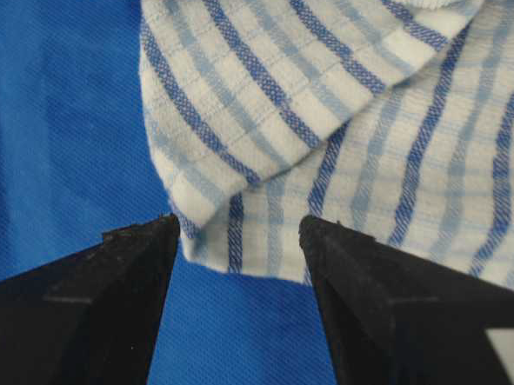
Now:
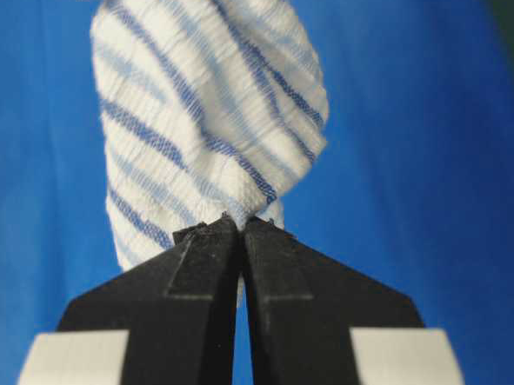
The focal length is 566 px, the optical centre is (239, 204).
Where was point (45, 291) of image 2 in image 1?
out of view
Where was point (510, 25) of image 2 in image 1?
out of view
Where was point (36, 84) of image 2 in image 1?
out of view
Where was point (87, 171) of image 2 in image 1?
out of view
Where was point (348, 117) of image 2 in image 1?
out of view
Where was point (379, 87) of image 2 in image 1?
out of view
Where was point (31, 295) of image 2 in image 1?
out of view
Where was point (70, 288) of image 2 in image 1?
[8, 85]
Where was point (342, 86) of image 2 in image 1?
out of view
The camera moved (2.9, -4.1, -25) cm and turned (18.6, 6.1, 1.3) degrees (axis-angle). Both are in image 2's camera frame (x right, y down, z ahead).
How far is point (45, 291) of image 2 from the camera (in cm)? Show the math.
Match in image 1: out of view, so can't triangulate
Depth ≈ 44.3 cm
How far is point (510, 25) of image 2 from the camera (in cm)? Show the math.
Match in image 1: out of view, so can't triangulate
Depth ≈ 55.9 cm
